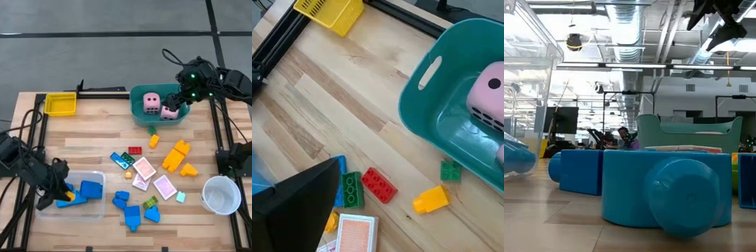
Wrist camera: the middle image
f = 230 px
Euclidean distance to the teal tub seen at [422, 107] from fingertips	11.0 inches
